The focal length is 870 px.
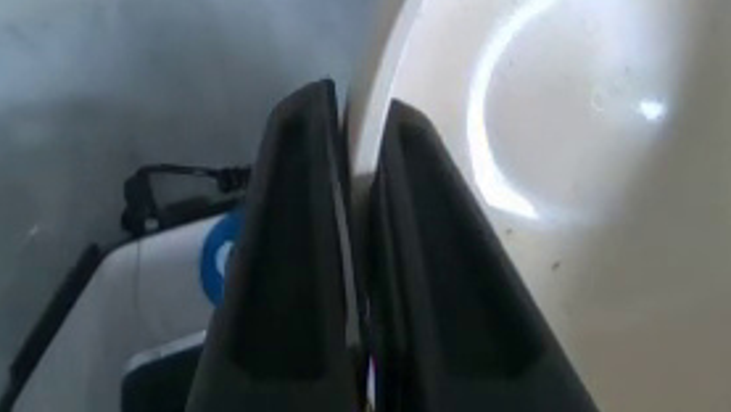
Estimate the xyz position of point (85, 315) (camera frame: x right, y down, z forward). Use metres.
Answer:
(-0.207, 0.081, 0.626)

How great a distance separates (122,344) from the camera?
2.110 ft

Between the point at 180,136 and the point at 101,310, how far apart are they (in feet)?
0.993

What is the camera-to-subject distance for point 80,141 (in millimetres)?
835

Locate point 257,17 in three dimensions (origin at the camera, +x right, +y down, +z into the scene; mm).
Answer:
(-119, -206, 927)

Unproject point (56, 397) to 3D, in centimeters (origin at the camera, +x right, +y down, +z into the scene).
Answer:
(-22.7, 14.0, 62.3)

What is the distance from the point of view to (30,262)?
0.818 m

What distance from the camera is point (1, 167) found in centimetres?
79.6

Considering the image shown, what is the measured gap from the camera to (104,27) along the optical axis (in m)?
0.836

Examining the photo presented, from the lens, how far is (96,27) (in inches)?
32.72

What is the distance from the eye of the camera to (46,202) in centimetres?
82.1

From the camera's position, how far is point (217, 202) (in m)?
0.682

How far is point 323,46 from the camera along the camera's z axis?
0.971 m
